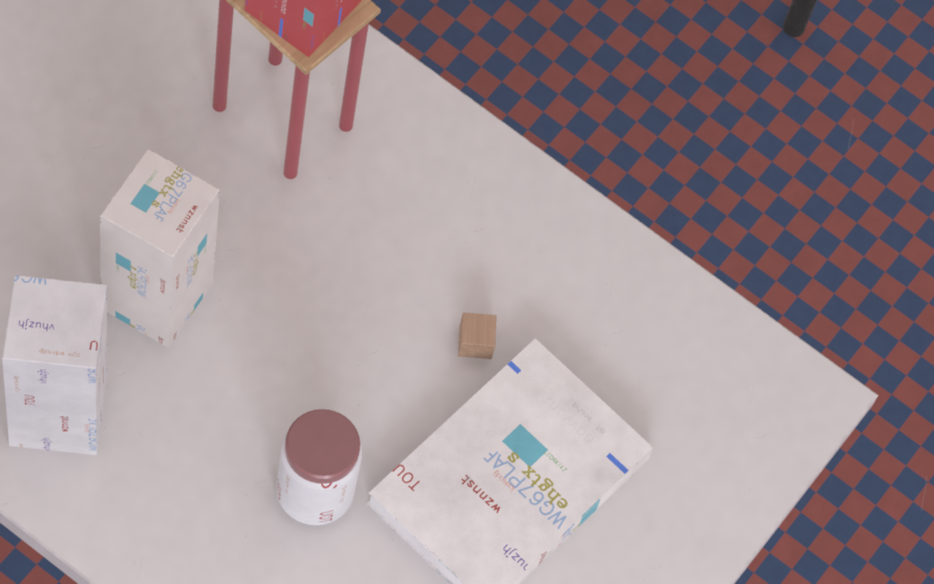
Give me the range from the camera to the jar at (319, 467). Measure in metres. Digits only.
2.56
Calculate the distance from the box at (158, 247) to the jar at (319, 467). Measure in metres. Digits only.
0.22
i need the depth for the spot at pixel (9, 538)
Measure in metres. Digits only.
3.50
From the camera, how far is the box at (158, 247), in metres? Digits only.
2.54
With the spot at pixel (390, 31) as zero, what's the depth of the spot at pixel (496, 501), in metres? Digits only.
-1.15
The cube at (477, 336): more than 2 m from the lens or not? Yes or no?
Yes.
